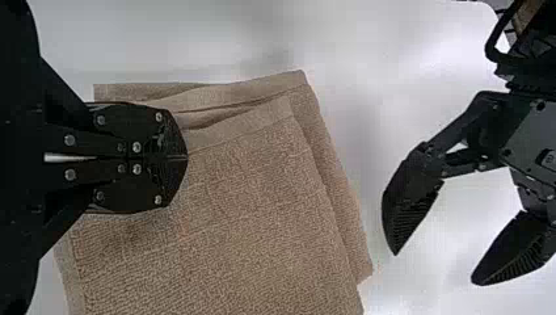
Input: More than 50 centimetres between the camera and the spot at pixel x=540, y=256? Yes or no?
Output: No
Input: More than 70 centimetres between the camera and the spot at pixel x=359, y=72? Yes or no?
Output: No
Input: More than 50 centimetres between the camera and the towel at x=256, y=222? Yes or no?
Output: No
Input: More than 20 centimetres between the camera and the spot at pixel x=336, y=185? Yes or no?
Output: Yes
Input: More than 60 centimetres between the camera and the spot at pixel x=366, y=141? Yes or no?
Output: No
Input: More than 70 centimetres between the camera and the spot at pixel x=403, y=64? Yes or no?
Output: No
